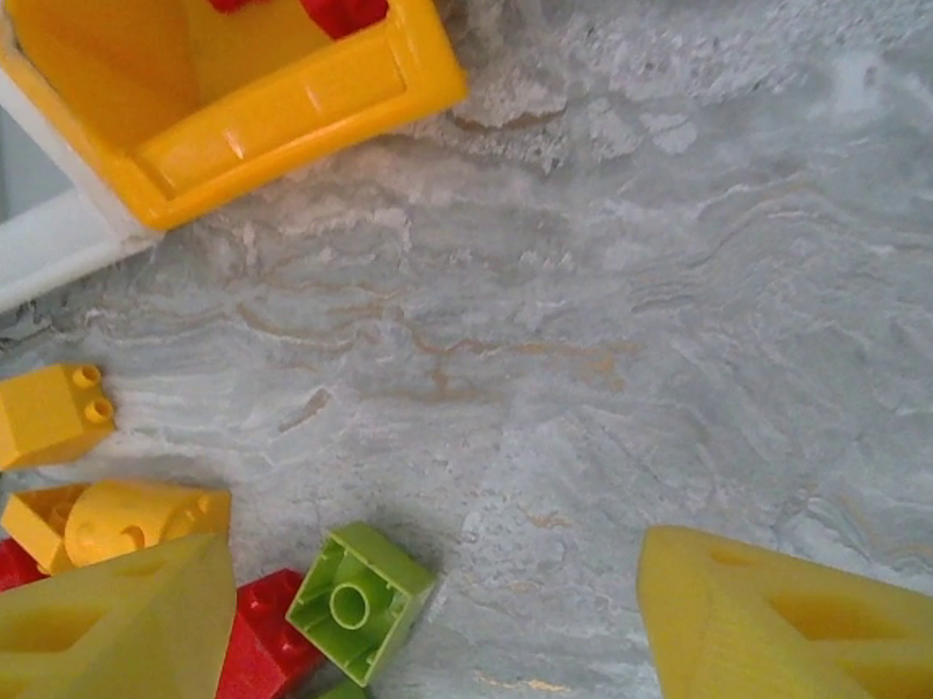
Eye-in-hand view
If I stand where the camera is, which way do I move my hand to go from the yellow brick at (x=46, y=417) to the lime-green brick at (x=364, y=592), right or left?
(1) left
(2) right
2
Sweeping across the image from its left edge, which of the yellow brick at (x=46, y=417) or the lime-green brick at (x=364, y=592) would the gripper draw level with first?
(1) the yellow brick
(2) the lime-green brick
1
